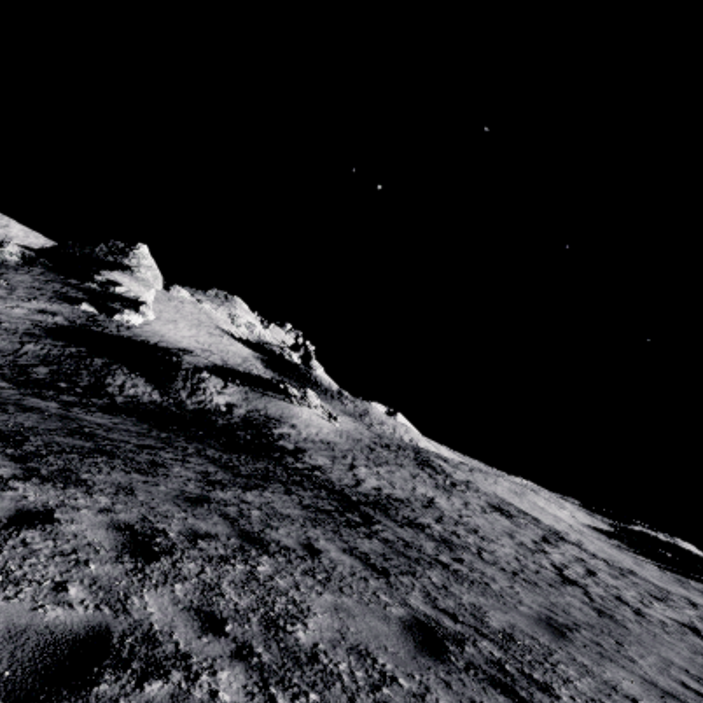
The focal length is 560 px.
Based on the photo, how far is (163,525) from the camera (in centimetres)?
606

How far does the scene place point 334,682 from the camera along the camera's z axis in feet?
12.6

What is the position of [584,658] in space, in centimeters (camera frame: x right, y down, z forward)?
(308, 416, 772)

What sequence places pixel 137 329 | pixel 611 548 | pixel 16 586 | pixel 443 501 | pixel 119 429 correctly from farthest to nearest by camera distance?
pixel 137 329
pixel 611 548
pixel 443 501
pixel 119 429
pixel 16 586

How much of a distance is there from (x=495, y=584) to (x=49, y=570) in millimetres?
9042

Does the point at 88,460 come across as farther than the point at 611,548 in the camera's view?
No

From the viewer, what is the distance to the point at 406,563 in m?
9.52

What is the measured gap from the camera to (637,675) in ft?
26.1

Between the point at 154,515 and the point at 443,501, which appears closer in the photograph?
the point at 154,515

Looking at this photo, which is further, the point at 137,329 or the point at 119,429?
the point at 137,329

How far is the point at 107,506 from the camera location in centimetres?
595

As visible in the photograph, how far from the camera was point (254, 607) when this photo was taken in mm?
4645

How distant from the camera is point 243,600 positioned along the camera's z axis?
15.5ft

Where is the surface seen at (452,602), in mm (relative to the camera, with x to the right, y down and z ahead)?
(1378, 3580, 7928)

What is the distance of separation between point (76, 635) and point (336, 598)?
3361mm

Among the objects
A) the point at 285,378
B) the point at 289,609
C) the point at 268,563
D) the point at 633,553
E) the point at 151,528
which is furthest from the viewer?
the point at 285,378

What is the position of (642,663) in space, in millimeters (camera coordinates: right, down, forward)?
(4372, 4811, 8891)

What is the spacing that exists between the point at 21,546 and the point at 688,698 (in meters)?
8.57

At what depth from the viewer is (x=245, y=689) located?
322 cm

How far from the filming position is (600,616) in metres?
11.9

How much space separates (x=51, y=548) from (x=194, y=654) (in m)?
1.63

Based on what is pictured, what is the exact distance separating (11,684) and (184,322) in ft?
236

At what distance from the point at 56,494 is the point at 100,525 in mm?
874
